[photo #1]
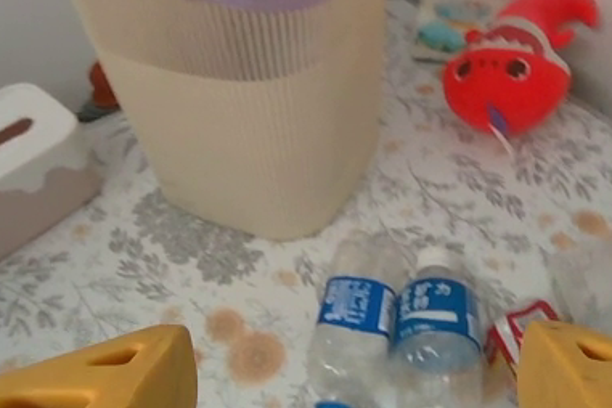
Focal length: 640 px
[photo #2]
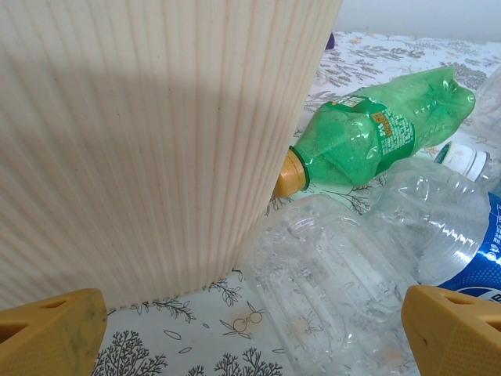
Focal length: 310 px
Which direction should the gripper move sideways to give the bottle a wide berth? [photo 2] left
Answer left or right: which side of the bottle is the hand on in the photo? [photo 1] left
